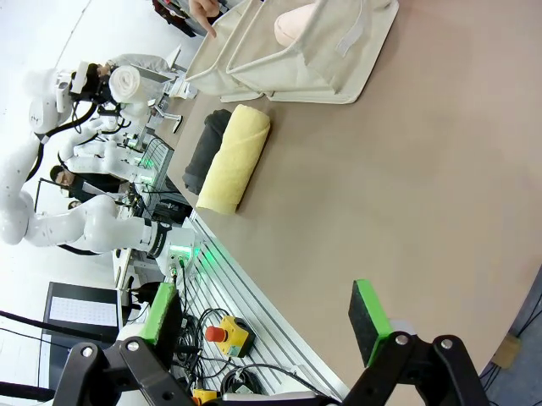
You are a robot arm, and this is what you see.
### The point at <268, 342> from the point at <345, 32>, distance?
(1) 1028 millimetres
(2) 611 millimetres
(2)

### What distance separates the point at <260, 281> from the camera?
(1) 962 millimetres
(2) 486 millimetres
(2)

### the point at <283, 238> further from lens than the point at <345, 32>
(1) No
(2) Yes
(2)

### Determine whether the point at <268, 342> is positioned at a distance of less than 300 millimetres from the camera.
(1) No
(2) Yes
(1)

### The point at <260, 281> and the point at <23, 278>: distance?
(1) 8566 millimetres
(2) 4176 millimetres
(2)

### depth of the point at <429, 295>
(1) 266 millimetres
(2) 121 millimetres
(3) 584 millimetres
(1)

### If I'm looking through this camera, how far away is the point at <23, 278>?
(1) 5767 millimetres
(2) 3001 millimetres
(2)

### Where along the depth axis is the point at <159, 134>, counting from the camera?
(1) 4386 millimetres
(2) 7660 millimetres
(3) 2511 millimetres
(3)

